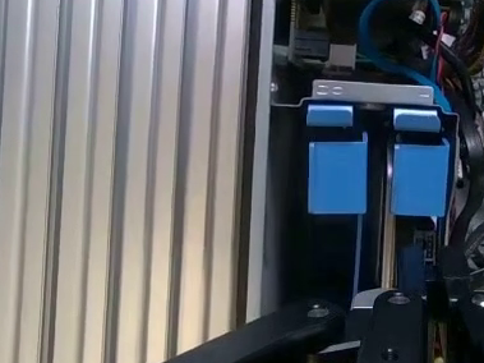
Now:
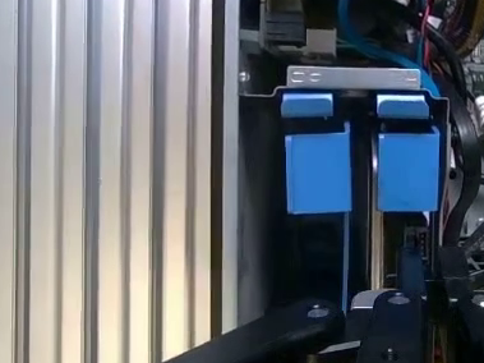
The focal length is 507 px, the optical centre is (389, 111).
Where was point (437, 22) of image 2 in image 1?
[450, 40]
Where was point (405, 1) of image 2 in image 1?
[421, 19]
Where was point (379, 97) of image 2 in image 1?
[396, 111]
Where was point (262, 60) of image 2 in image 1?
[287, 71]
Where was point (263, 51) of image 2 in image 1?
[289, 63]
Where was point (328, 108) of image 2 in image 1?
[348, 118]
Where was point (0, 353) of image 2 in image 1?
[28, 333]
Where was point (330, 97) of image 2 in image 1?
[350, 109]
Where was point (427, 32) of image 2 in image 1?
[440, 50]
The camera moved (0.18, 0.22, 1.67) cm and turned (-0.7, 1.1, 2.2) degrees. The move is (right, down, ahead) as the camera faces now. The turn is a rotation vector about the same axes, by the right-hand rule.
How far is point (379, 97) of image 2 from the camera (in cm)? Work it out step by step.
Match in image 1: (396, 111)
Lens distortion: small
With the camera's turn undone = (396, 111) rotated by (0.7, -1.1, -2.2) degrees = (386, 105)
Disparity in y = 105 - 97 = 8 px, too small to triangulate
Estimated depth ≈ 16.6 cm
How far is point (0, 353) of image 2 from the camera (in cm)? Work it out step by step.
Match in image 1: (28, 333)
Lens distortion: too large to triangulate
Estimated depth ≈ 29.8 cm
